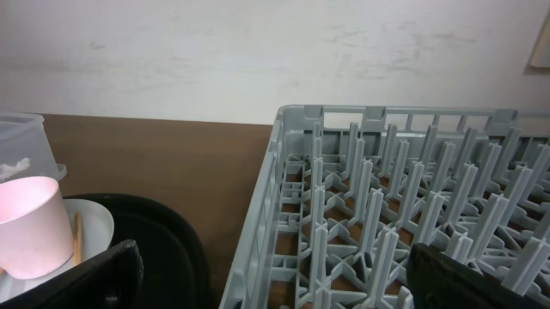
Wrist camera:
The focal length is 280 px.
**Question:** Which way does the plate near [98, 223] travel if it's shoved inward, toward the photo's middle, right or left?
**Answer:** right

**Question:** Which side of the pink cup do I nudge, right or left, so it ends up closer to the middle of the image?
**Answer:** left

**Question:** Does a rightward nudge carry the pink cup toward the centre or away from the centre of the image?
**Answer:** toward the centre

